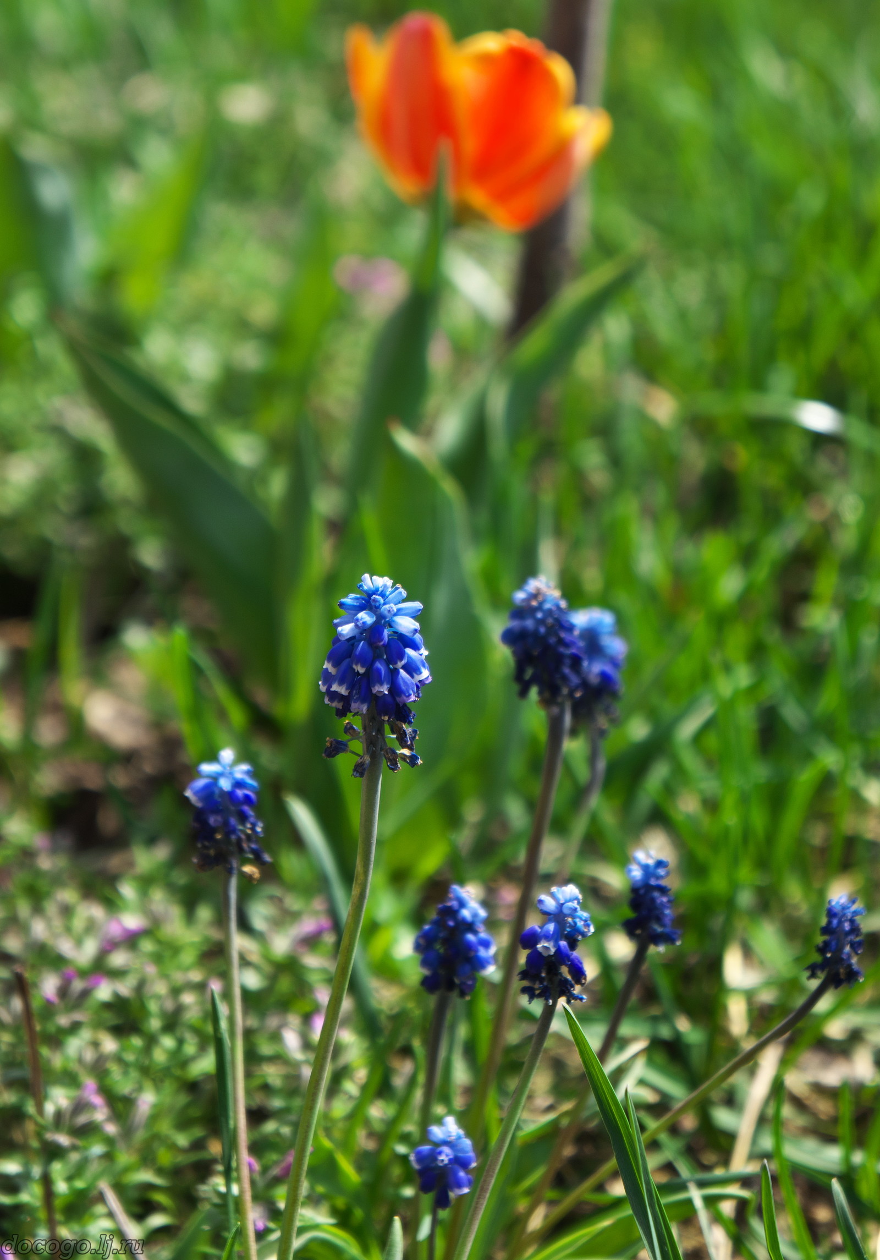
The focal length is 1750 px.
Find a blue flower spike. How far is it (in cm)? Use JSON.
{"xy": [377, 672], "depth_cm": 33.5}
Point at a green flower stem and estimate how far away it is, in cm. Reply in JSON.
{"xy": [520, 919], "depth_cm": 42.9}
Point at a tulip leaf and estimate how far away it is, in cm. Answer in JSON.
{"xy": [189, 494], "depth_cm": 55.5}
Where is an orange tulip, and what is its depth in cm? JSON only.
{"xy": [472, 119], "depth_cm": 58.3}
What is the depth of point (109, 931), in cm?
47.9
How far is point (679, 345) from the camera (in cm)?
78.4
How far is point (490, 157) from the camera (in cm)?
59.3
